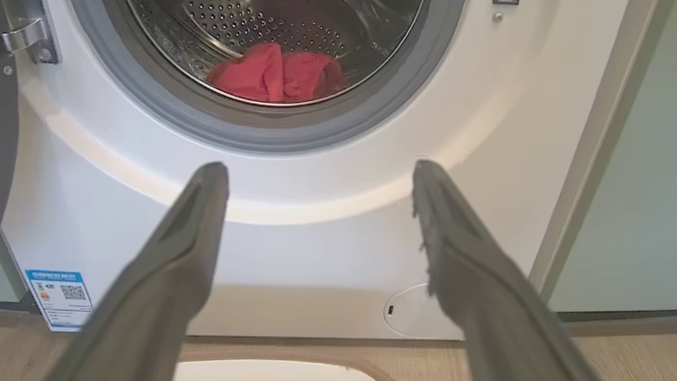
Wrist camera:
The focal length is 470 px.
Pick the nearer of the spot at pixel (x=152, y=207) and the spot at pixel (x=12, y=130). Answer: spot at pixel (x=12, y=130)
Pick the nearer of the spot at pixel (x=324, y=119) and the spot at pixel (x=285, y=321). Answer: spot at pixel (x=324, y=119)
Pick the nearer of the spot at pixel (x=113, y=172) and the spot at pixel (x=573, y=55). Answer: spot at pixel (x=573, y=55)
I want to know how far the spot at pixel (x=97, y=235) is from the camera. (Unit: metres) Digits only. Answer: 0.53
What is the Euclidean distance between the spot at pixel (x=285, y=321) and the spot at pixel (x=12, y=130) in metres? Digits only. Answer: 0.38
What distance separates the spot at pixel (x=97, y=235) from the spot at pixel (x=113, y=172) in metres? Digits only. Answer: 0.10
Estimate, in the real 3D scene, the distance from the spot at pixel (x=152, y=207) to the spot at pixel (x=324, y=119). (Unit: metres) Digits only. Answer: 0.20
